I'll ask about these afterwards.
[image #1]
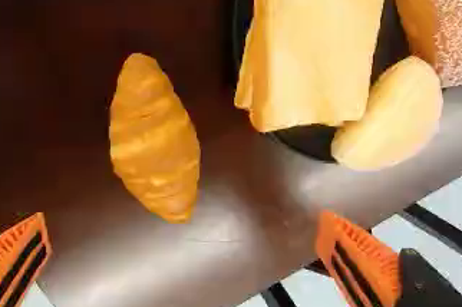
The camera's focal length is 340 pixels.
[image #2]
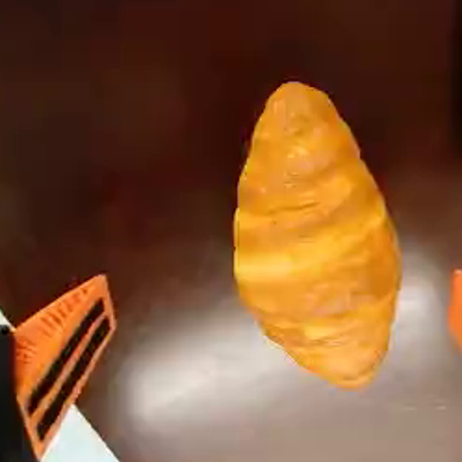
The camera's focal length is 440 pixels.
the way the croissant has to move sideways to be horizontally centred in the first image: right.
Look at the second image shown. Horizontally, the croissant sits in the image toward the right.
